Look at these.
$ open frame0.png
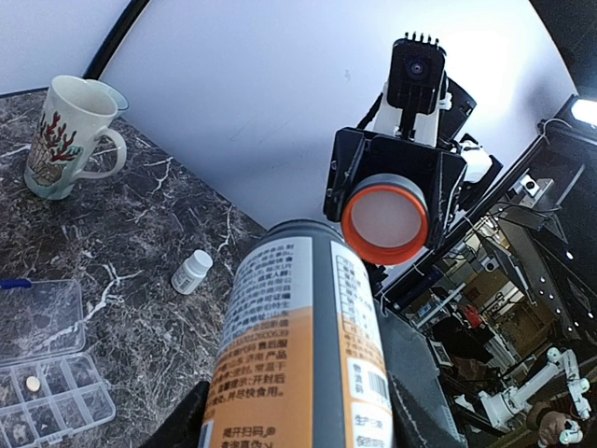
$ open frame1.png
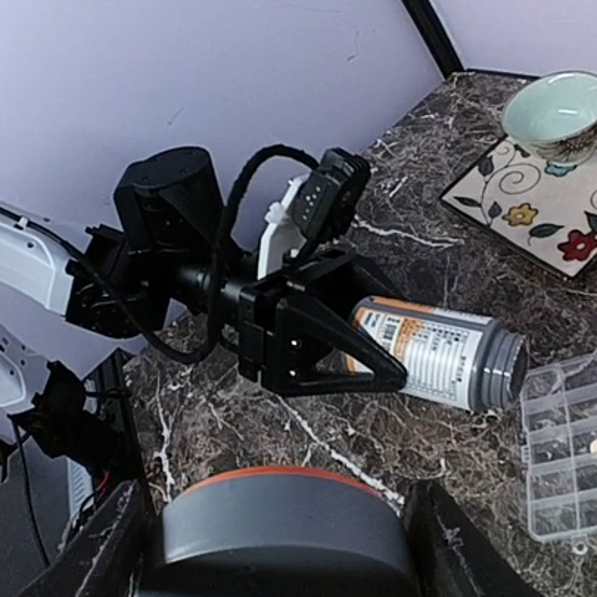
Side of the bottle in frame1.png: right.
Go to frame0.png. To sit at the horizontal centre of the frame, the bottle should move right.
